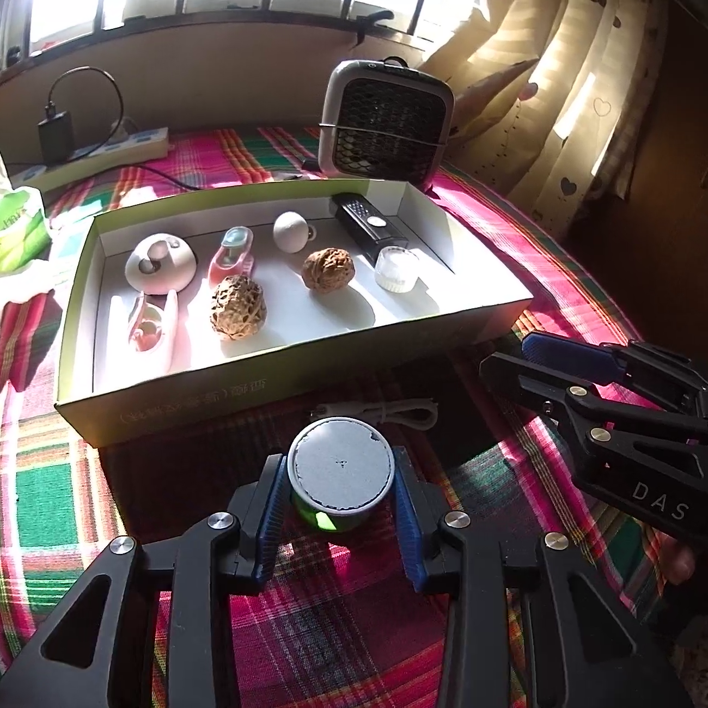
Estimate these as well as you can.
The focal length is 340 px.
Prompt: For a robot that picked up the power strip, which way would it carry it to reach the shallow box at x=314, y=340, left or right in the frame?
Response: right

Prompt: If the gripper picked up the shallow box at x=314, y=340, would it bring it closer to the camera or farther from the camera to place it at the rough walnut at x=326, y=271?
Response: farther

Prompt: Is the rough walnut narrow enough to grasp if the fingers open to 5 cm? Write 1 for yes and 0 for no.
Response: 1

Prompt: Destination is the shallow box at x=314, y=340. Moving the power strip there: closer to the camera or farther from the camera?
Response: closer

